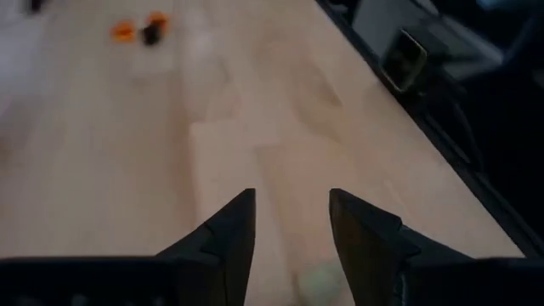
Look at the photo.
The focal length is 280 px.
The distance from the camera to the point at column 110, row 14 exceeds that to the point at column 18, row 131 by 13.2cm.
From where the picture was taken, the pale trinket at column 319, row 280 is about 16.8cm away.
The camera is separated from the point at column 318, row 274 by 17.1cm.
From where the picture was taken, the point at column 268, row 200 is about 20.2cm away.
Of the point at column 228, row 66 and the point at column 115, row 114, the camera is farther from the point at column 228, row 66.
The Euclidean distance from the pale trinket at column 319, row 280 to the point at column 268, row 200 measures 6.4cm.
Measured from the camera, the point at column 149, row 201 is 19.4cm away.
